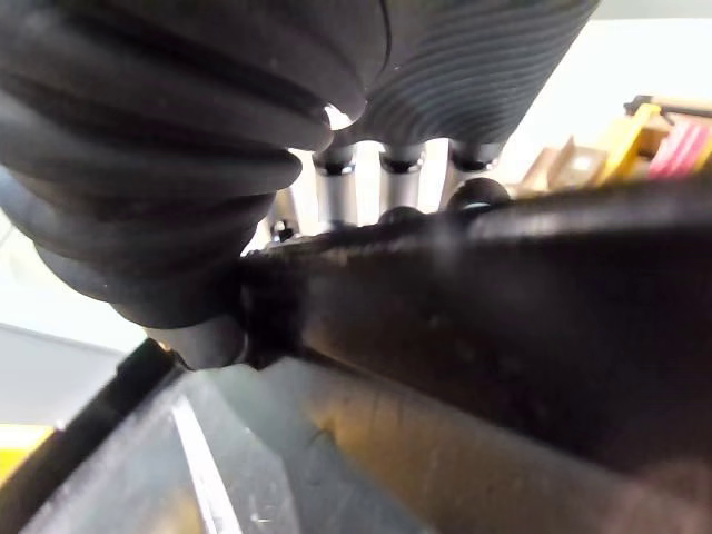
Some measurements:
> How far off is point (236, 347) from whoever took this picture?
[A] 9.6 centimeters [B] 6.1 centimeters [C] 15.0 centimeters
[A]
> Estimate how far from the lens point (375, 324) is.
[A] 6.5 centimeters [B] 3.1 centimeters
[A]
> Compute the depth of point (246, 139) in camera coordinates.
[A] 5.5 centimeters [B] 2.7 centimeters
[A]
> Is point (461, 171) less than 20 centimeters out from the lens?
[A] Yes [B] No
[A]
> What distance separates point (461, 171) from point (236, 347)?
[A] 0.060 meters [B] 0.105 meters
[B]
